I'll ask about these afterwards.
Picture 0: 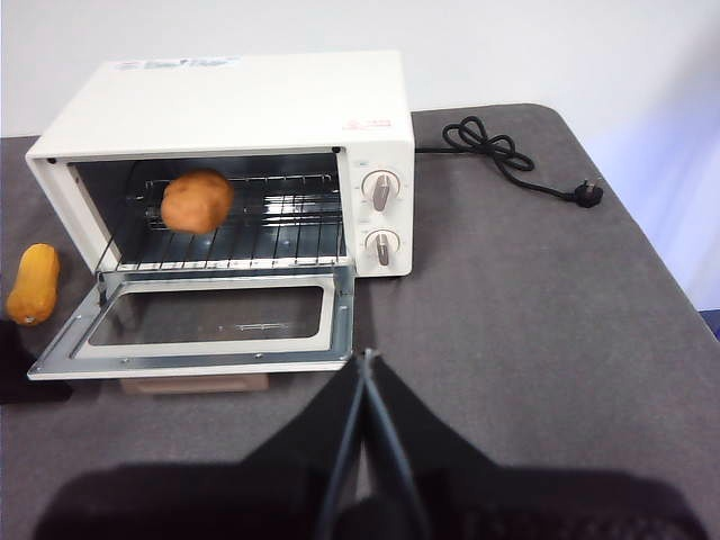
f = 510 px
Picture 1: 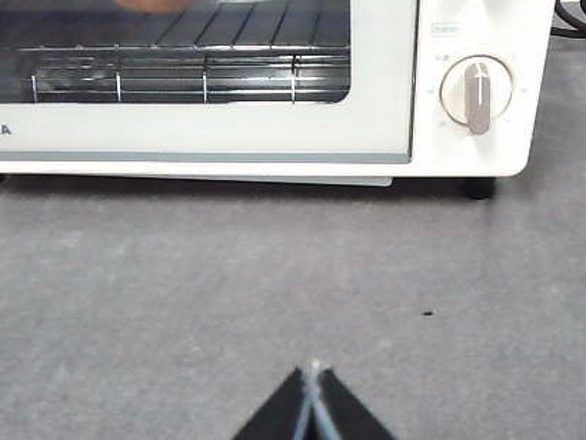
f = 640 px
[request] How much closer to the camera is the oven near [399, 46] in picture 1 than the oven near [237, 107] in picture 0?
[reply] 7.1 inches.
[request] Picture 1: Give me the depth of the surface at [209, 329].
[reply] 12.1 inches.
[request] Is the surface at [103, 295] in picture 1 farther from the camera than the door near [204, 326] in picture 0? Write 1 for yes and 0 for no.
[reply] 0
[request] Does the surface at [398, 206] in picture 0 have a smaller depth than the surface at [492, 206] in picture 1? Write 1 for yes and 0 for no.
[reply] 0
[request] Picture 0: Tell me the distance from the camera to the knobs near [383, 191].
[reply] 19.1 inches.
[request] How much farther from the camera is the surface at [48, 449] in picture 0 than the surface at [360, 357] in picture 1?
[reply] 7.2 inches.
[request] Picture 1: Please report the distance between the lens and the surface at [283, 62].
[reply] 13.7 inches.
